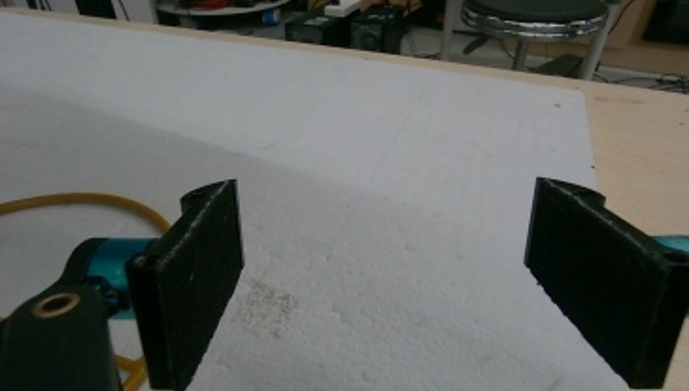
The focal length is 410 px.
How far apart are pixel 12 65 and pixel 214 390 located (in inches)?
17.04

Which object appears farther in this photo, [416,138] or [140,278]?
[416,138]

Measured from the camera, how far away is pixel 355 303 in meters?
0.173

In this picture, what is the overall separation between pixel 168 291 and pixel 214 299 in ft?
0.064

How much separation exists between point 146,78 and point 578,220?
38.1 cm

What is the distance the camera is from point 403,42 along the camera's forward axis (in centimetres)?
238.4

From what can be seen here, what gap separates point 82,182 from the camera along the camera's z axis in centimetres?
24.2

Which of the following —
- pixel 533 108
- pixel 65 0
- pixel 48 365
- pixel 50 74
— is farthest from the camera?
pixel 65 0

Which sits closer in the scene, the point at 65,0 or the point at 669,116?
the point at 669,116

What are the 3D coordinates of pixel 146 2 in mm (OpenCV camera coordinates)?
(-998, -970, 2027)

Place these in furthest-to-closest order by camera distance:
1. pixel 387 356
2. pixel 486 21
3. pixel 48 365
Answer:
pixel 486 21 > pixel 387 356 > pixel 48 365

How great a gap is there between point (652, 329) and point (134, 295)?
3.34 inches

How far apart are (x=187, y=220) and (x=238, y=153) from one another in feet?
0.628

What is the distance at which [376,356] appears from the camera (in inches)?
6.04

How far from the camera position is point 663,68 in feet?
6.796

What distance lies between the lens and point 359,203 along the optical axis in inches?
8.87

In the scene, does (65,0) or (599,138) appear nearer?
(599,138)

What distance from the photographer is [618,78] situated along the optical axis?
6.707 feet

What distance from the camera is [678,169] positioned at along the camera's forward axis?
28.6 centimetres

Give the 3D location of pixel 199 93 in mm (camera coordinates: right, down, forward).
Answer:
(-123, -86, 343)

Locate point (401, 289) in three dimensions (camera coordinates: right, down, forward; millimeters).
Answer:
(24, 41, 178)

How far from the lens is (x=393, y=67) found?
0.387m

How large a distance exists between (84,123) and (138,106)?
4.1 cm
